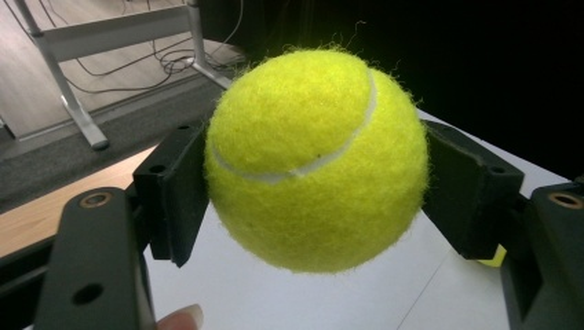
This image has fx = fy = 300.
Query: Order the ball at <313, 158> and the surface at <478, 289> by distance to the camera: which is closest?
Result: the ball at <313, 158>
Query: Relative to the camera, is the surface at <245, 24> nearer than the surface at <354, 120>?
Result: no
Query: Please determine how far apart the ball at <313, 158> and the surface at <245, 24> are. (Unit: mm)
Result: 1924 millimetres
Query: The surface at <119, 145> — depth (mm)?
Result: 1393 millimetres
